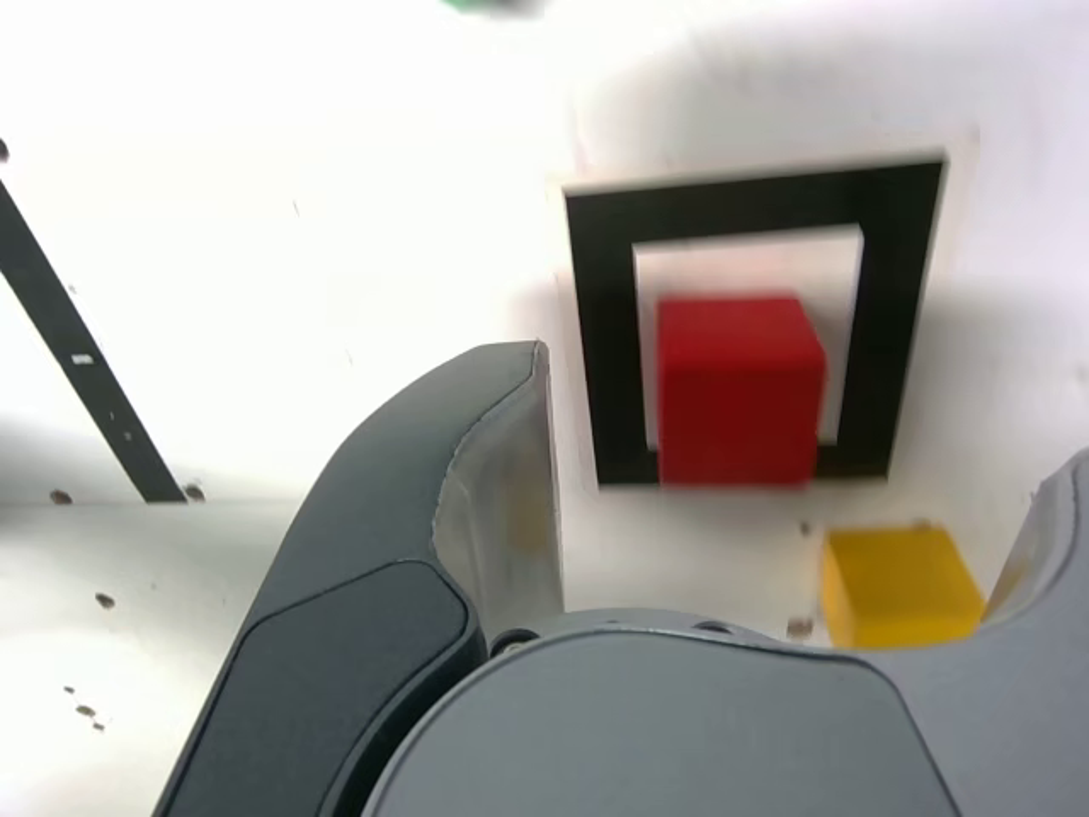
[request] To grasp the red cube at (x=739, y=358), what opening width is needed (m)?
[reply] 0.040
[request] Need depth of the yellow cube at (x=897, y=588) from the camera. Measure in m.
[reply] 0.213
